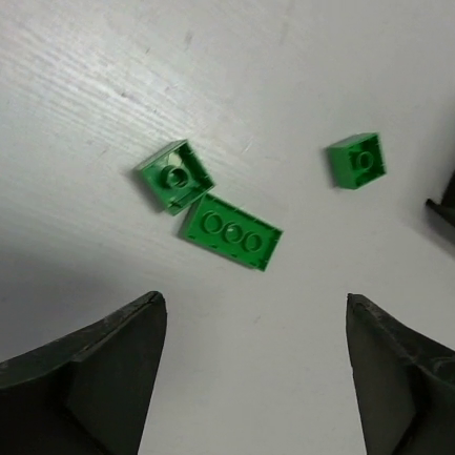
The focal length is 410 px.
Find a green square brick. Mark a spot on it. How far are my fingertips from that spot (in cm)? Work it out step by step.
Where the fingertips would meet: at (254, 302), depth ≈ 14.9 cm
Green square brick: at (355, 157), depth ≈ 29.3 cm
Forward = object depth - fingertip depth = 29.3 - 14.9 = 14.4 cm
Right of the fingertips ≈ 6.7 cm
Down from the fingertips ≈ -8.7 cm
Straight-line distance = sqrt(forward^2 + right^2 + down^2) = sqrt(14.4^2 + 6.7^2 + (-8.7)^2) = 18.1 cm
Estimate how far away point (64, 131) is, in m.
0.221
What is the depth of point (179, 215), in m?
0.261
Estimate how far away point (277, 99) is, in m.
0.276
